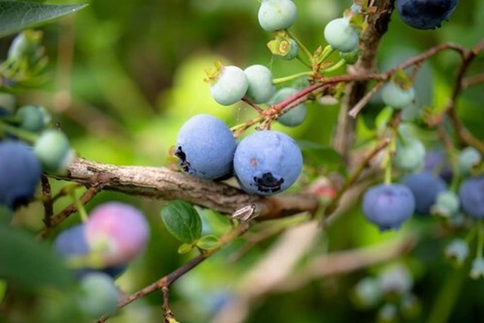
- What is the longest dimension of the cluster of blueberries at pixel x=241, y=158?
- 1.1 inches
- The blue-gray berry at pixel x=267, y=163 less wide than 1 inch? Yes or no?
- Yes
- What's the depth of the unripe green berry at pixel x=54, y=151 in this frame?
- 8.6 inches
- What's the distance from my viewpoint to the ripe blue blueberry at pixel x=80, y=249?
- 9.3 inches
